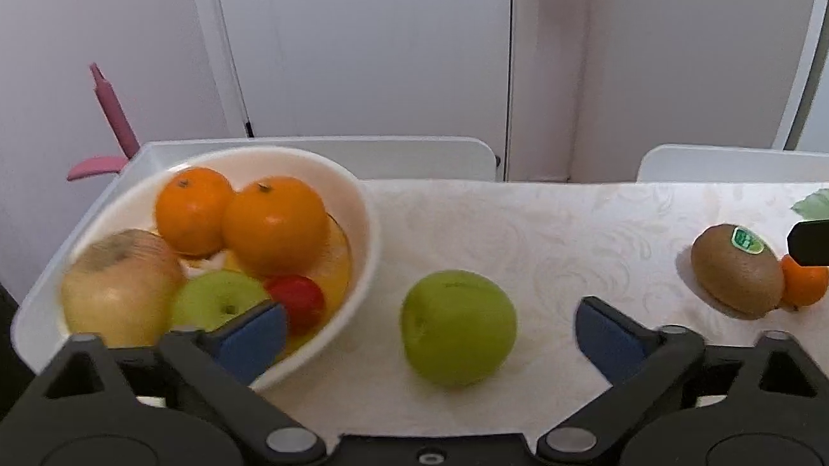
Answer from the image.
Before I pick it up, is the green apple at <457, 322> wider than 2.6 inches?
no
In this picture, how far from the camera is the large yellowish apple at <119, 290>? In inches, please. Leave out the unit.
7.1
From where the camera stands, is the white bowl or the green apple at <457, 322> closer?
green apple
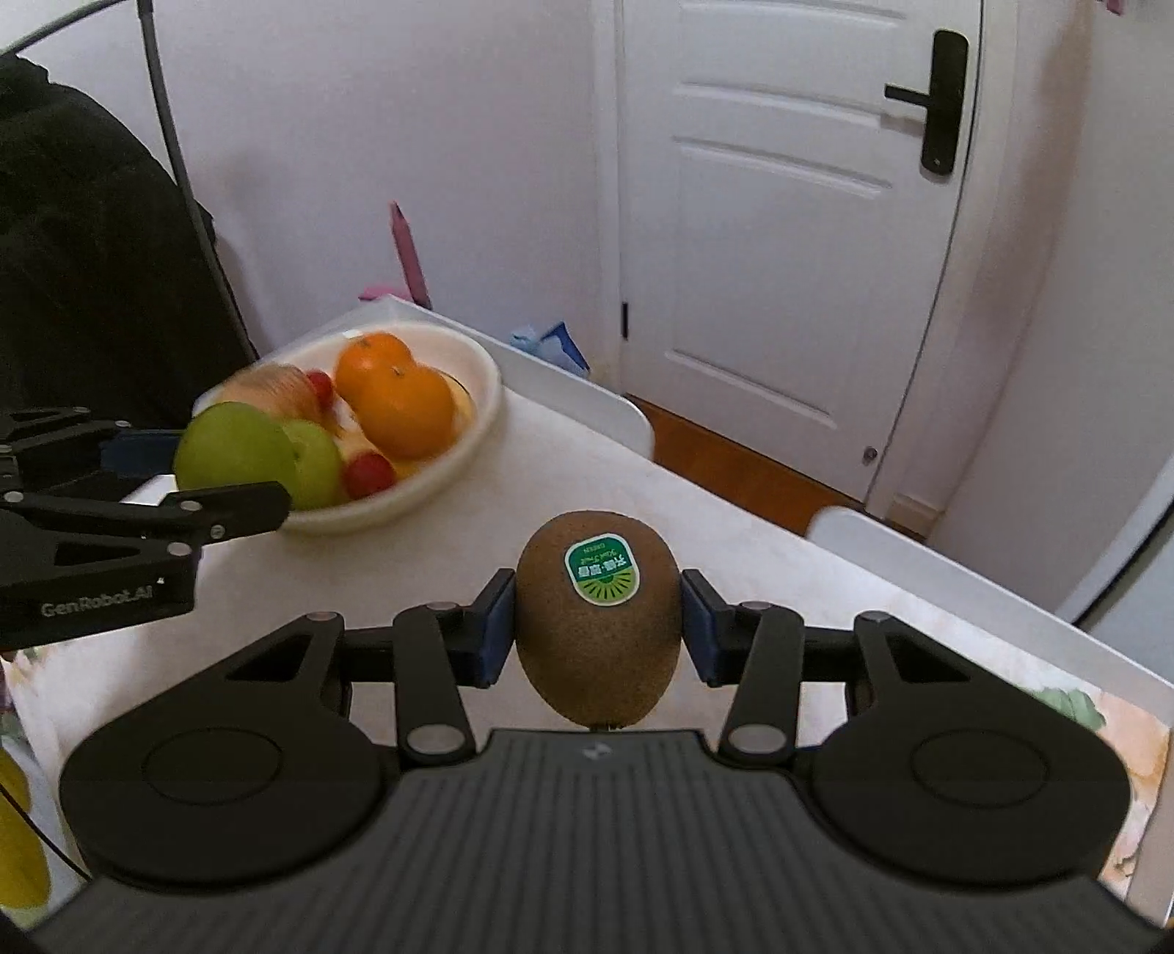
In this picture, how far from the camera is the sticker? In inches, please. Leave out the unit.
4.9
From where the camera stands, is the small orange fruit at <405, 412> or the kiwi closer?
kiwi
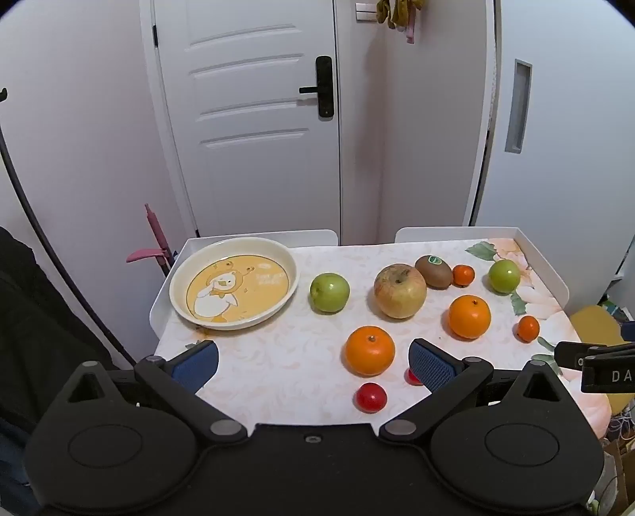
In this picture, how far from the camera is the cream oval dish? In inches, please. Leave out the unit.
18.1
From where the camera stands, is the kiwi or the large yellowish apple at <400, 289> closer?
large yellowish apple
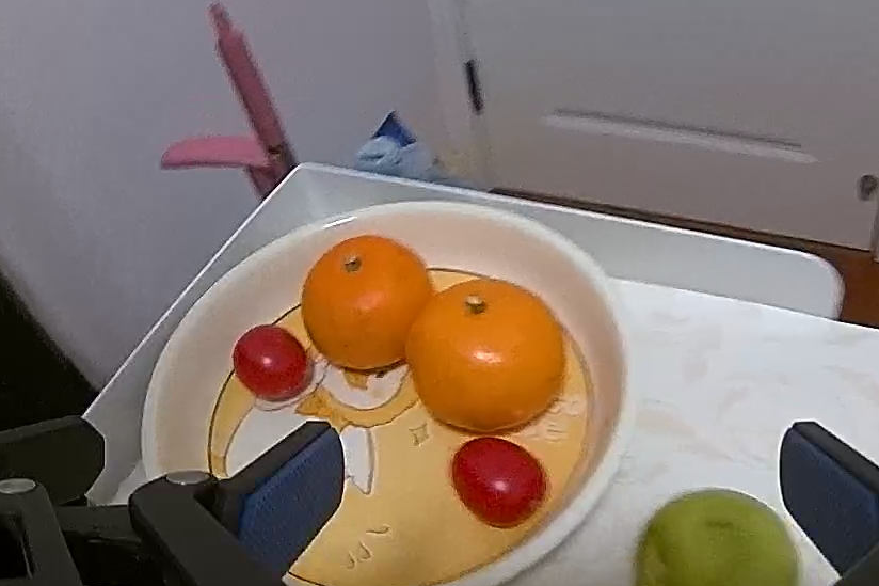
In this picture, how far from the camera is the orange fruit at <482, 347>? In inches, please. Leave out the unit.
11.2
